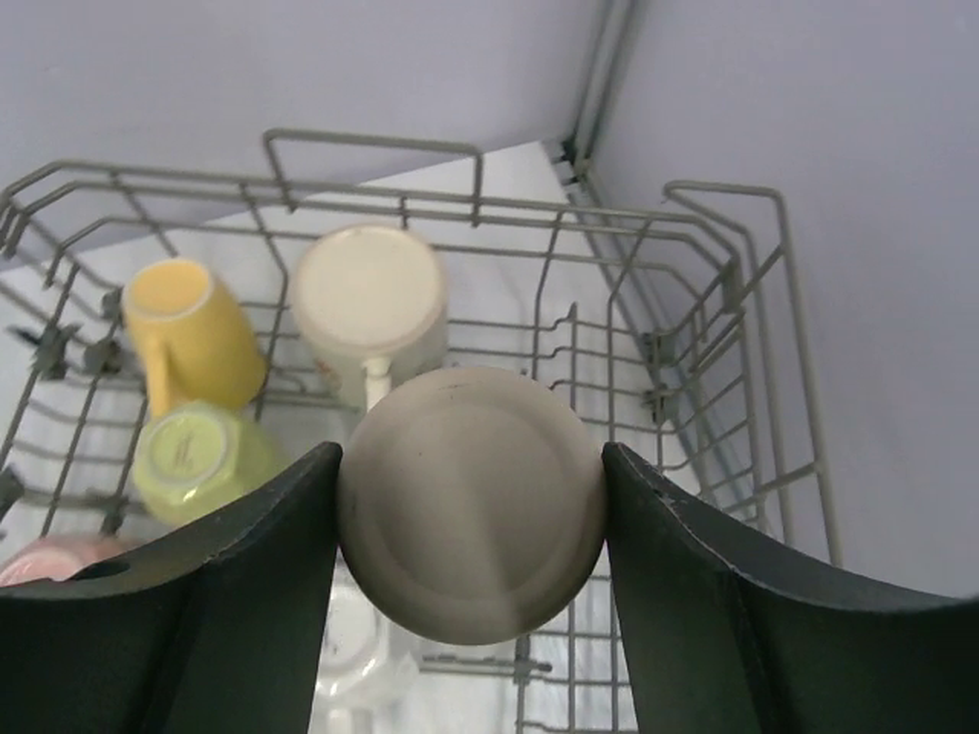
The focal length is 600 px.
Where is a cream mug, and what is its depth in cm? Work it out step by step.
Location: (369, 298)
Endpoints: (307, 344), (443, 270)
Apparent span = √((443 − 307)² + (344 − 270)²) = 155 px
Actual span ≈ 9.9 cm
Distance from the camera = focal length × actual span / apparent span = 600 × 9.9 / 155 = 38.3 cm
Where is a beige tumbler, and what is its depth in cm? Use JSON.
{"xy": [471, 528], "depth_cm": 12.2}
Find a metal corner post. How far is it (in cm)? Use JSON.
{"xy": [600, 78], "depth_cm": 55.0}
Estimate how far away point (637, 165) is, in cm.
56.2
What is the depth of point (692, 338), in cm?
47.3
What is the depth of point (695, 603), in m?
0.083
